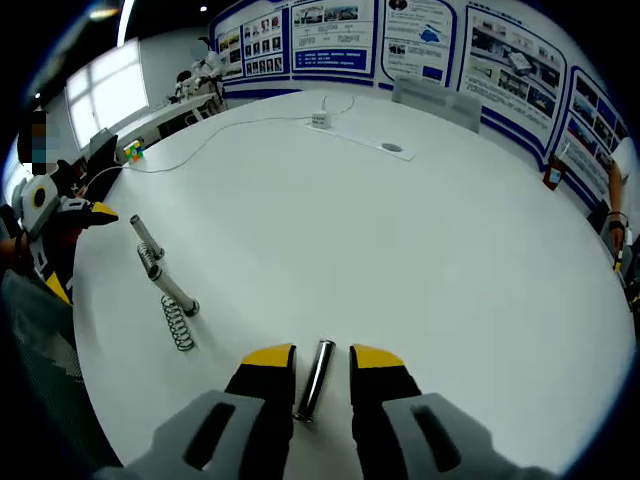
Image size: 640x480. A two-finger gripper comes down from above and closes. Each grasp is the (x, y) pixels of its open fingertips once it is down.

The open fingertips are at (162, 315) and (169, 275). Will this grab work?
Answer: Yes

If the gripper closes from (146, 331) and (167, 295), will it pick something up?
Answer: No

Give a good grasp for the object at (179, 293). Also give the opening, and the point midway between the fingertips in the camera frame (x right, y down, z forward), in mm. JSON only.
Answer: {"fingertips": [[157, 306], [179, 272]], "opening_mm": 35, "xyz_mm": [-122, 33, 130]}

